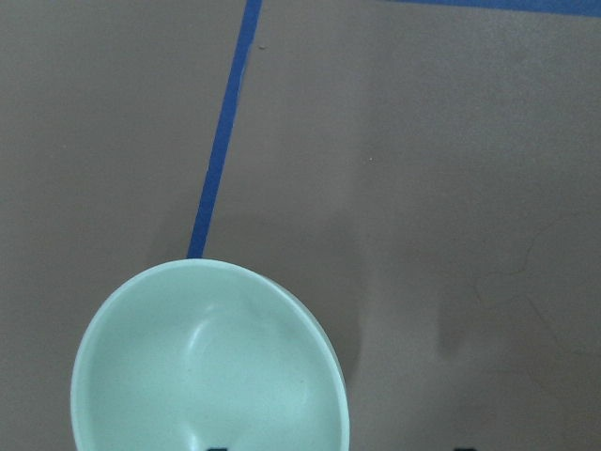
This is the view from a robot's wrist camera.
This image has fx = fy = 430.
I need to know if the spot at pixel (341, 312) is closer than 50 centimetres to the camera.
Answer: yep
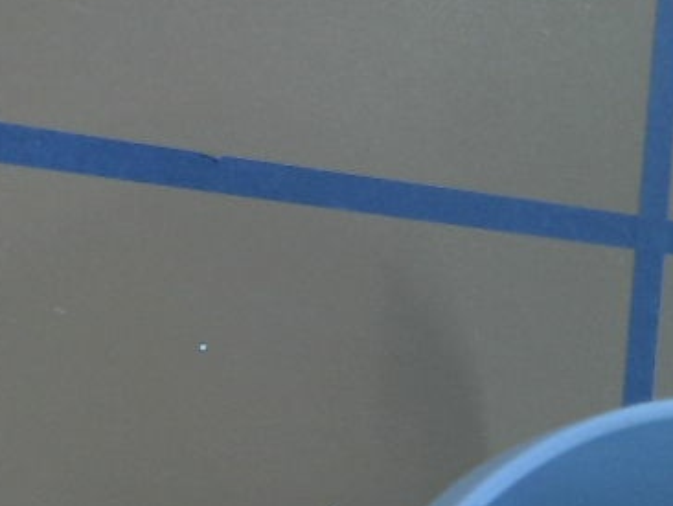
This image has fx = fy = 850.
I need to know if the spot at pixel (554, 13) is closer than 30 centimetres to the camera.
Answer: yep
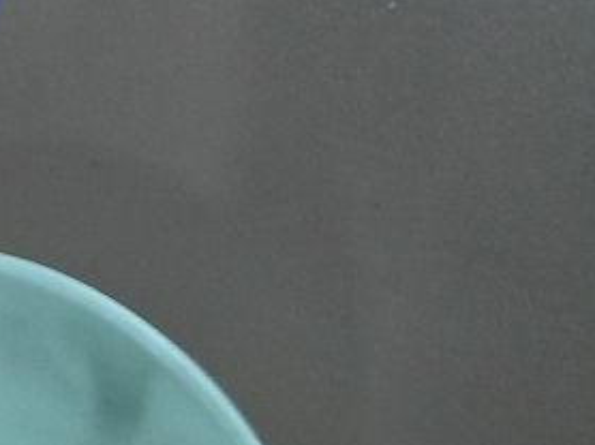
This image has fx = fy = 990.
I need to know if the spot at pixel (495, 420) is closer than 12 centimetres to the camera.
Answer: nope
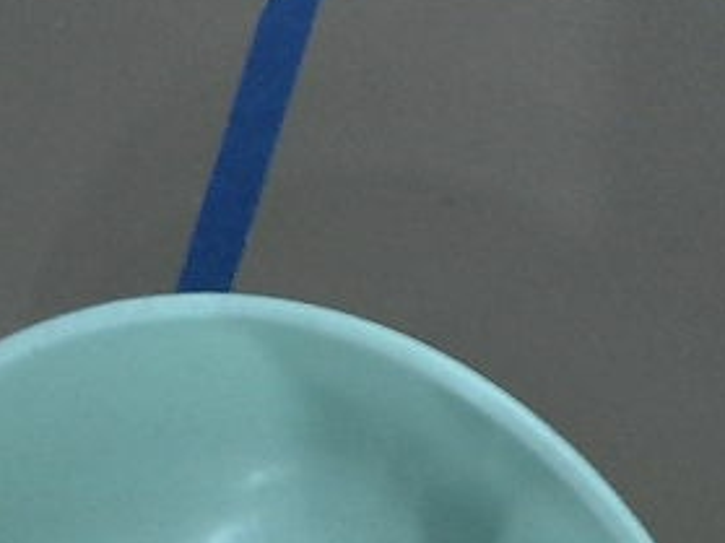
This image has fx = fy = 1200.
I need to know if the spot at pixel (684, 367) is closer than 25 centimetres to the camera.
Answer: yep
